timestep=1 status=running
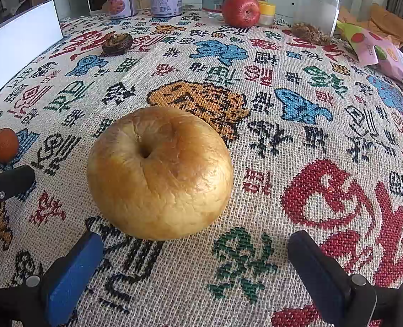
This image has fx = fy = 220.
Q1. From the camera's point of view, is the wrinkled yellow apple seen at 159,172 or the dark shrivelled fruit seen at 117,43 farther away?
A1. The dark shrivelled fruit.

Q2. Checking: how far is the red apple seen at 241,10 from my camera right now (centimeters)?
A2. 28.4 centimeters.

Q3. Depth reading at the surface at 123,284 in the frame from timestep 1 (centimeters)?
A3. 9.2 centimeters.

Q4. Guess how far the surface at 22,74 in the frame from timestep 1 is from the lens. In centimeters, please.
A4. 25.1 centimeters.

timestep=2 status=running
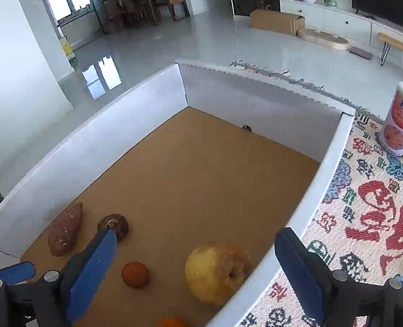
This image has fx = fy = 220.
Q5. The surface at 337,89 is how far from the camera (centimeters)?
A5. 131.6 centimeters.

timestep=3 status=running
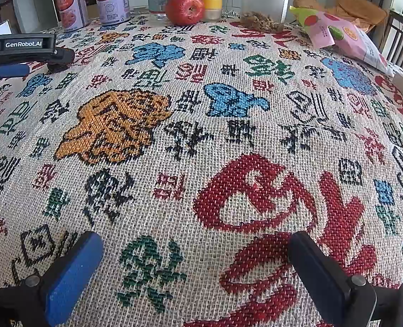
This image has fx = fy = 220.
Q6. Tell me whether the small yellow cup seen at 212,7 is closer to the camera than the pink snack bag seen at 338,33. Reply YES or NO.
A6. NO.

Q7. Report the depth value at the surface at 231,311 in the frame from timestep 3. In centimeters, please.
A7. 8.6 centimeters.

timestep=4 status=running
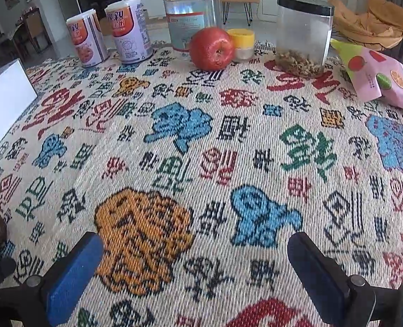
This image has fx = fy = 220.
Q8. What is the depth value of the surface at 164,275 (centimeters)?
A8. 13.5 centimeters.

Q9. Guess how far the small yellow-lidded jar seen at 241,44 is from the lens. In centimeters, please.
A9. 29.1 centimeters.

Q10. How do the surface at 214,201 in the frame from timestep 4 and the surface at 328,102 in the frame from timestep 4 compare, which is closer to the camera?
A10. The surface at 214,201 in the frame from timestep 4.

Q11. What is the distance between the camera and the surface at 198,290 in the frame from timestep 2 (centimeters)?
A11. 17.0 centimeters.

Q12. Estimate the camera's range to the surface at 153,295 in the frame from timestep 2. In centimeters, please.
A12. 21.0 centimeters.

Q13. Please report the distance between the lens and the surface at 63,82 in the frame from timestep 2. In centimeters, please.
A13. 236.2 centimeters.

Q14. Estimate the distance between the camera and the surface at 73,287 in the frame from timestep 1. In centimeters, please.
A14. 6.7 centimeters.

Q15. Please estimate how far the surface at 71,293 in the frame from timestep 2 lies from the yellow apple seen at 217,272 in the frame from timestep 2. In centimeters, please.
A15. 13.9 centimeters.

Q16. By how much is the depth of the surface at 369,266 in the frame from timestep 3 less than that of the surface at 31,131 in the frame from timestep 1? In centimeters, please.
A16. 6.8 centimeters.

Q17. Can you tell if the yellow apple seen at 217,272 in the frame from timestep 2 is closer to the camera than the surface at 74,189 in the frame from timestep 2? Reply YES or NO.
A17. YES.

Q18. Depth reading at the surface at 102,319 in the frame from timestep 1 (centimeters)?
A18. 7.9 centimeters.

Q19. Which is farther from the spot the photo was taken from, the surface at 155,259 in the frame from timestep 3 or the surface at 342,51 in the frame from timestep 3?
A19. The surface at 342,51 in the frame from timestep 3.

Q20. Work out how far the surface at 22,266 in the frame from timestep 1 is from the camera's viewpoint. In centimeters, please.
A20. 8.9 centimeters.

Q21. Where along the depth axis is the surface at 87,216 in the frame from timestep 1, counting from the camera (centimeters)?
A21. 11.4 centimeters.

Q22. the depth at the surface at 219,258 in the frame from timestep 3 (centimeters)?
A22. 10.3 centimeters.

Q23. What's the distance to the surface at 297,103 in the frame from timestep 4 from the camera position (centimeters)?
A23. 24.0 centimeters.

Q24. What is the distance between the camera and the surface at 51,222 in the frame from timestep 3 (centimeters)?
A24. 10.9 centimeters.

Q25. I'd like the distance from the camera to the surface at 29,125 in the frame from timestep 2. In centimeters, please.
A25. 143.1 centimeters.

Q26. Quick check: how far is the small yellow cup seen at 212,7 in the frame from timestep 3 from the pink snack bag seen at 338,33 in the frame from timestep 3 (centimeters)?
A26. 21.8 centimeters.

